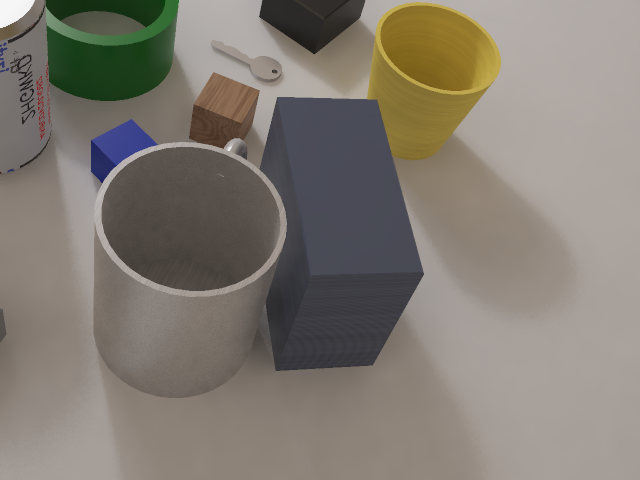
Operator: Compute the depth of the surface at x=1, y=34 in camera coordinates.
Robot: 43.5cm
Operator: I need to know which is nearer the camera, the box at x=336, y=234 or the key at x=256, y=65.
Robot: the box
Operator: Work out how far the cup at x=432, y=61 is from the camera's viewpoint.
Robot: 59.8cm
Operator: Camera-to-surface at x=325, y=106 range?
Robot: 46.9cm
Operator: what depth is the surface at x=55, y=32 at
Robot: 52.7cm
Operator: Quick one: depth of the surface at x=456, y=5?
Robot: 70.0cm
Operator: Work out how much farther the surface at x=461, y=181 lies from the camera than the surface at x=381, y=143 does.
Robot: 13.0cm
